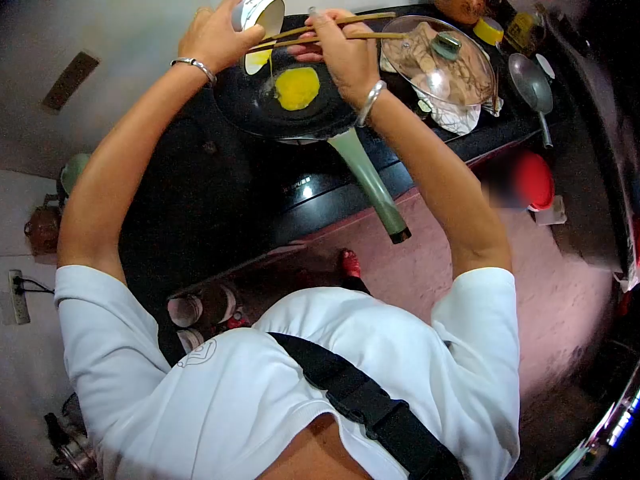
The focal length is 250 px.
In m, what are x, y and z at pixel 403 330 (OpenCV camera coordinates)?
(0.077, 0.082, 0.204)

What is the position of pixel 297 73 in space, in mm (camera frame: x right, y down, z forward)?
(-42, -367, 450)

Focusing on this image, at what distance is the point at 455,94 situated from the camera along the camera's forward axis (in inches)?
18.25

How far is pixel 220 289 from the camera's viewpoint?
0.983 metres

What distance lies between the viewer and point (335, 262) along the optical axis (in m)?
1.287

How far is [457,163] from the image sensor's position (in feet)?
0.692

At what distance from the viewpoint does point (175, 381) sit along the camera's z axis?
155 mm

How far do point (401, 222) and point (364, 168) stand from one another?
3.83 inches

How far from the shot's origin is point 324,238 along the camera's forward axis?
126.1 cm

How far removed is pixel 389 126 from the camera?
220mm

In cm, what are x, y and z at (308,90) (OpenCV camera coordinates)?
(-1.9, -31.8, 45.6)

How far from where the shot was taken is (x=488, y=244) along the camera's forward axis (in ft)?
0.711

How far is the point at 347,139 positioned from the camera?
362 mm
